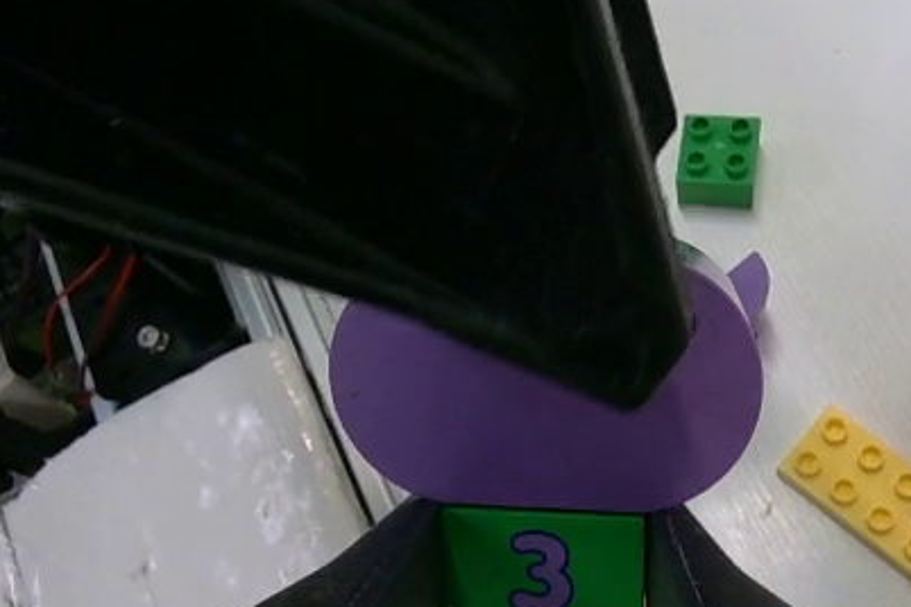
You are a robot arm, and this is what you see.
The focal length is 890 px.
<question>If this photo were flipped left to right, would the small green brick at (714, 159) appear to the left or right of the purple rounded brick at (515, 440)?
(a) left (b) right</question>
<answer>(a) left</answer>
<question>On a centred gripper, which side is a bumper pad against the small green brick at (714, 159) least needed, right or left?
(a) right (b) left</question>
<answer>(b) left</answer>
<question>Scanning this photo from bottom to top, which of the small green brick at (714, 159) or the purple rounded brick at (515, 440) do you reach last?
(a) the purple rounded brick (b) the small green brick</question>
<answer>(b) the small green brick</answer>
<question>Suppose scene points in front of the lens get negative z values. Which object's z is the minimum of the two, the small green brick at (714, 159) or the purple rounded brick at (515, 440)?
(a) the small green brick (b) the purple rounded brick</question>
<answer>(a) the small green brick</answer>
